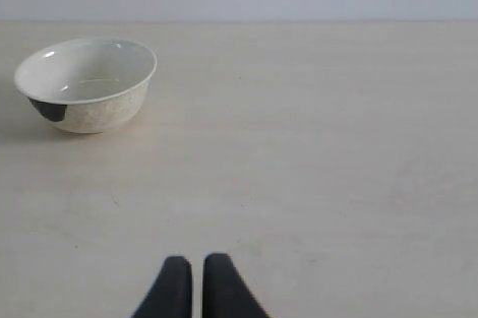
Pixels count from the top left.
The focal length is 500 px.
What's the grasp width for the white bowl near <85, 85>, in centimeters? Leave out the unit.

11.3

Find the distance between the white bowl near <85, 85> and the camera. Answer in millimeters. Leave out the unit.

502

